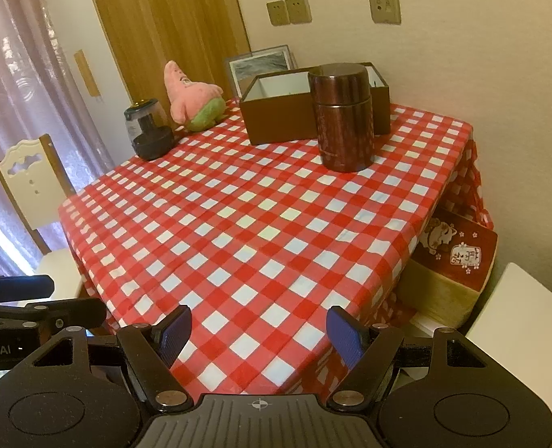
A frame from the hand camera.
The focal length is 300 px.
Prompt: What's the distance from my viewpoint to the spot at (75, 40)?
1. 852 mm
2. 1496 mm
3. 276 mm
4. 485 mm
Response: 1. 852 mm

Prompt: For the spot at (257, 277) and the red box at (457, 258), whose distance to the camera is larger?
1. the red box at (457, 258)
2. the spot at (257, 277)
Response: 1. the red box at (457, 258)

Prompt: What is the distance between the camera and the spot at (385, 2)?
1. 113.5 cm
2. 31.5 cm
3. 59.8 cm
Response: 3. 59.8 cm

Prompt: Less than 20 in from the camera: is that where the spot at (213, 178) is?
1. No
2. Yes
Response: 1. No

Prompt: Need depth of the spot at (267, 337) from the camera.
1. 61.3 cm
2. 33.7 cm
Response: 2. 33.7 cm

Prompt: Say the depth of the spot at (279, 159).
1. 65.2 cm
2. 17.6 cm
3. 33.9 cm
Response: 1. 65.2 cm

